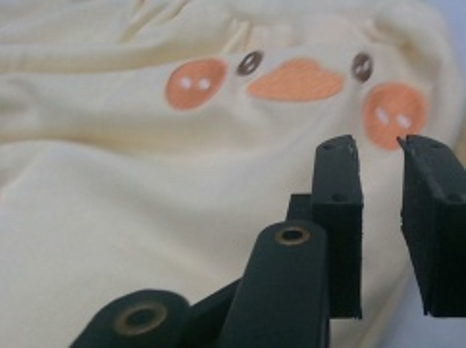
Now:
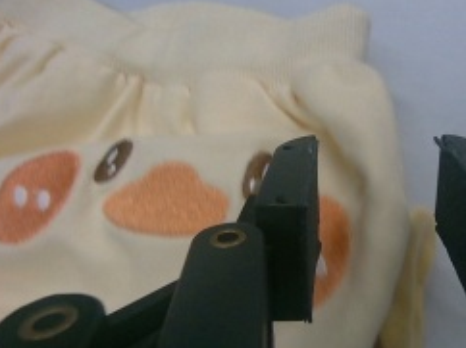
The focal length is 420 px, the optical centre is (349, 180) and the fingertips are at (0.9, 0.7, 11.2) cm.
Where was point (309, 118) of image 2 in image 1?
[390, 37]
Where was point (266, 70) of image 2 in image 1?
[352, 11]
